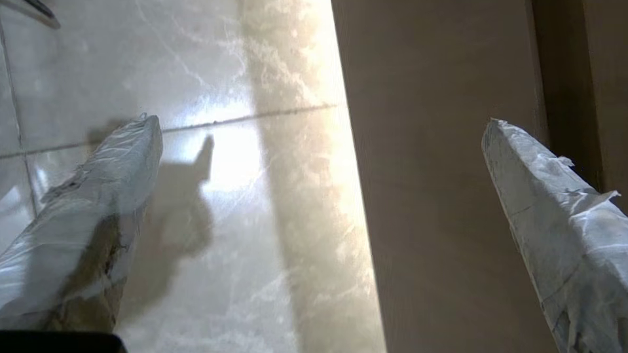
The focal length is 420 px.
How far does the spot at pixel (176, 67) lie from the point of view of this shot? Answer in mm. Approximately 632 millimetres
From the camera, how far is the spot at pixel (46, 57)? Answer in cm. Approximately 57.9 centimetres
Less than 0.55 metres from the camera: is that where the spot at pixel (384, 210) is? Yes
